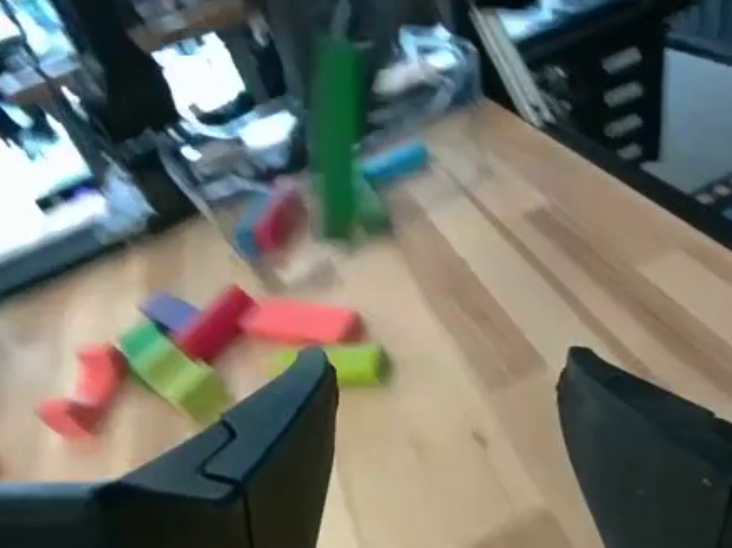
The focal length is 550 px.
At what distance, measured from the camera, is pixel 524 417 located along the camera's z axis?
28.8 cm

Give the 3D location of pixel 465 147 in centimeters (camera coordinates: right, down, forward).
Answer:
(9.7, -12.4, 53.0)

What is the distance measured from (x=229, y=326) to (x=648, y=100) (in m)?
0.571

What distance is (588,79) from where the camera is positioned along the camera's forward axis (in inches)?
24.59

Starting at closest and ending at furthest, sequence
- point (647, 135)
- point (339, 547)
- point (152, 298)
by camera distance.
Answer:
point (339, 547) < point (152, 298) < point (647, 135)

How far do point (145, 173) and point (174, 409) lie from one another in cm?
28.1

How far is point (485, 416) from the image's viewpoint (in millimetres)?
297

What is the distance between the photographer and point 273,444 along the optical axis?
0.222ft

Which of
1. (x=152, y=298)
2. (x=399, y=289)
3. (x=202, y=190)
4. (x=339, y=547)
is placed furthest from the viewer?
(x=202, y=190)

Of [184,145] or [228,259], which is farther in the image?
[184,145]

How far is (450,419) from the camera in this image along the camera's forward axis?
11.90 inches

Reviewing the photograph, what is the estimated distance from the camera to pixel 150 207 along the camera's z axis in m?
0.587

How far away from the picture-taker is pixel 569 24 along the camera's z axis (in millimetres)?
612

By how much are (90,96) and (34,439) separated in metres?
0.302

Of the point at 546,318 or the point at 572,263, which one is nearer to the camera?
the point at 546,318

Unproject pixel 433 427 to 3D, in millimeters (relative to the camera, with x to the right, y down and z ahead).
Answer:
(38, 86, 302)

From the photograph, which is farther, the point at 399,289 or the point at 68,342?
the point at 68,342

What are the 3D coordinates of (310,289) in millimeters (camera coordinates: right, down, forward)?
(-43, 13, 435)

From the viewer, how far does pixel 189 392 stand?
1.152 feet

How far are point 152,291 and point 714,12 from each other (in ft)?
8.352

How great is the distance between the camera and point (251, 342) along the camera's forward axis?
40.9 cm

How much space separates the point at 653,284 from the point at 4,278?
0.617m
